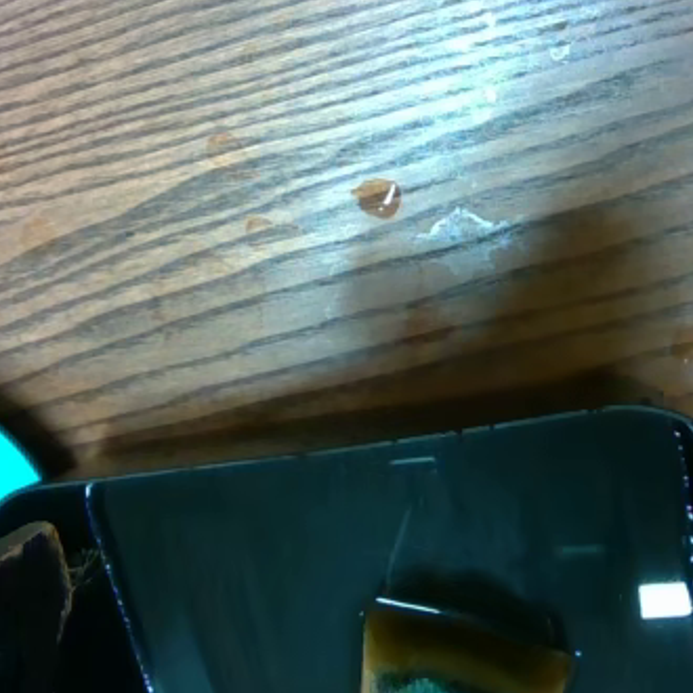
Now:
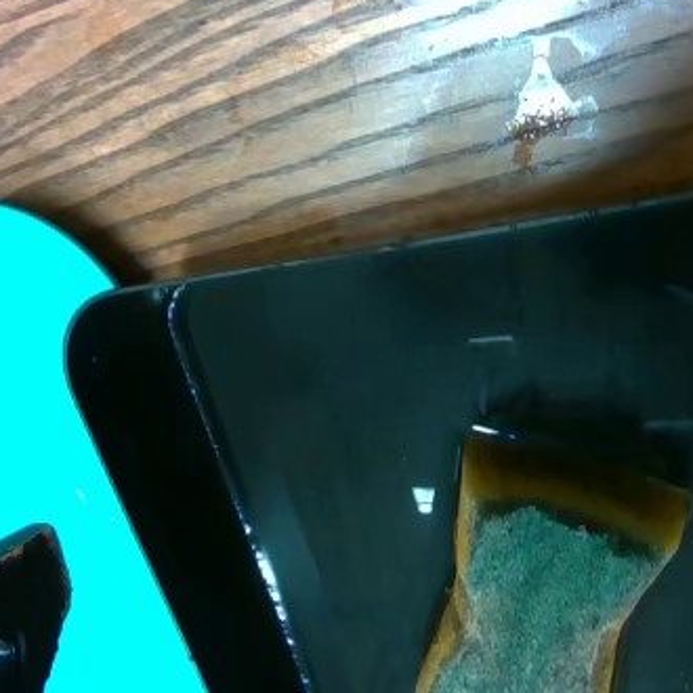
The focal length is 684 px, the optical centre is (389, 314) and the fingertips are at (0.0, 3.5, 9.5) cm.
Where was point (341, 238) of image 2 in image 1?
[250, 425]
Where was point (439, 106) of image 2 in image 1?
[338, 313]
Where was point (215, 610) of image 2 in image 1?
out of view
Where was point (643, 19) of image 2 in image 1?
[504, 253]
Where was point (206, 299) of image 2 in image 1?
[124, 491]
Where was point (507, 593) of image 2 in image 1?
out of view
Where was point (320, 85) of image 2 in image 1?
[234, 291]
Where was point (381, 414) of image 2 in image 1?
[290, 587]
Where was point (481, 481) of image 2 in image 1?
[381, 656]
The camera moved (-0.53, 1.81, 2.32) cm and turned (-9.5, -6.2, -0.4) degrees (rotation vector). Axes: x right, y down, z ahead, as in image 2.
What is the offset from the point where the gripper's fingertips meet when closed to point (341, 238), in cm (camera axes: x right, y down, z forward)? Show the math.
Same point in image 1: (250, 425)
Lens distortion: small
With the camera's turn undone = (250, 425) rotated by (9.5, 6.2, 0.4) degrees = (327, 309)
Disparity in y = 309 − 238 = 71 px
Pixels from centre = 309 − 314 = -5 px
Depth = (focal length × move down − pixels from centre × move ahead) / disparity = (684 × 1.81 − (-5) × 2.32) / 71 = (1238.04 − (-11.6)) / 71 = 1249.64 / 71 = 17.6 cm
Right of the camera = (x − centre x) × depth / focal length = (341 − 389) × 17.6 / 684 = -1.2 cm
Down from the camera = (y − centre y) × depth / focal length = (238 − 314) × 17.6 / 684 = -2.0 cm
Offset = (right, down, depth) − fingertips = (-1.2, -2.0, 17.6) − (0.0, 3.5, 9.5) = (-1.2, -5.5, 8.1) cm
Between the fingers? no
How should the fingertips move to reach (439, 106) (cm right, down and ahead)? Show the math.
Same point in image 1: (338, 313)
Lens distortion: small
With the camera's turn undone = (338, 313) rotated by (9.5, 6.2, 0.4) degrees = (413, 198)
Disparity in y = 198 − 106 = 92 px
Pixels from centre = 198 − 314 = -116 px
Depth = (focal length × move down − pixels from centre × move ahead) / disparity = (684 × 1.81 − (-116) × 2.32) / 92 = (1238.04 − (-269.12)) / 92 = 1507.16 / 92 = 16.4 cm
Right of the camera = (x − centre x) × depth / focal length = (439 − 389) × 16.4 / 684 = 1.2 cm
Down from the camera = (y − centre y) × depth / focal length = (106 − 314) × 16.4 / 684 = -5.0 cm
Offset = (right, down, depth) − fingertips = (1.2, -5.0, 16.4) − (0.0, 3.5, 9.5) = (1.2, -8.5, 6.9) cm
Between the fingers? no
